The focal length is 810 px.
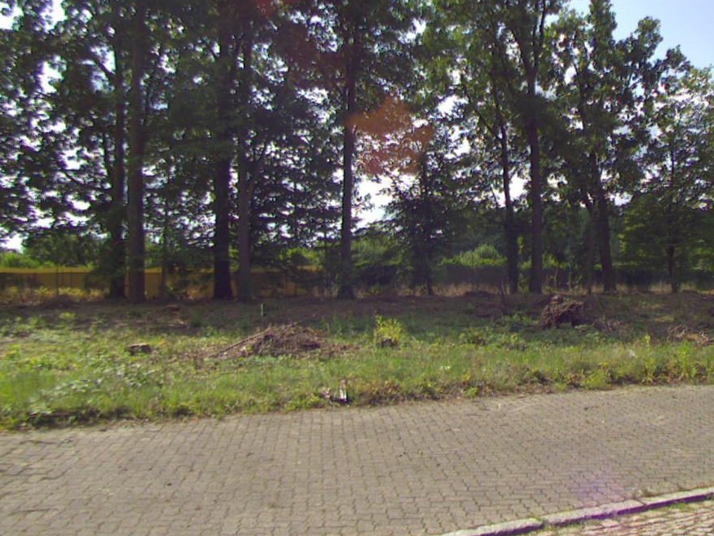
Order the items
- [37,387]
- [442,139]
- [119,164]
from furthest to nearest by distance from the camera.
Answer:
1. [442,139]
2. [119,164]
3. [37,387]

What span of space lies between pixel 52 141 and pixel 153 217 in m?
10.6

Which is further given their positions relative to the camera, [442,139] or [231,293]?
[442,139]

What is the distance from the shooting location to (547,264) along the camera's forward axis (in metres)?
50.3

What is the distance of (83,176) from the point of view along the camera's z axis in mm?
42605

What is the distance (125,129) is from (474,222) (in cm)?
1956

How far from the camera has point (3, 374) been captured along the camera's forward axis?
424 inches

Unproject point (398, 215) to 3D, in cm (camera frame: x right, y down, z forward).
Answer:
(230, -275, 4429)

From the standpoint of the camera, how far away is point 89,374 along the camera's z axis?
430 inches

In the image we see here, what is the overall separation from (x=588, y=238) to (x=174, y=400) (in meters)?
42.6

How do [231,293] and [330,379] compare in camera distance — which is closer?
[330,379]

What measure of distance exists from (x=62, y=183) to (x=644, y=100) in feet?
137

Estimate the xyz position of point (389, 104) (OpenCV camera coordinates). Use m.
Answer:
(1.85, -8.74, 44.77)

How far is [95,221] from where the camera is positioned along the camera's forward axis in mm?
40106

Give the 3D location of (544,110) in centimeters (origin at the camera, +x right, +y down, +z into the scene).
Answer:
(1114, -892, 4683)

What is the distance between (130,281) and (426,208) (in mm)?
16062

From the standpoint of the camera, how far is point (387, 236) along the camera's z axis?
45121 mm

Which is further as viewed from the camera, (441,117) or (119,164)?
(441,117)

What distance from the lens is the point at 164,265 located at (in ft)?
124

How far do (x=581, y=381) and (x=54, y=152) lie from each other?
3575cm

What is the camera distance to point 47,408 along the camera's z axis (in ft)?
29.2

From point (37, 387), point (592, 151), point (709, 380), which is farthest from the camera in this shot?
point (592, 151)

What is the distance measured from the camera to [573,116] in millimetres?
55064
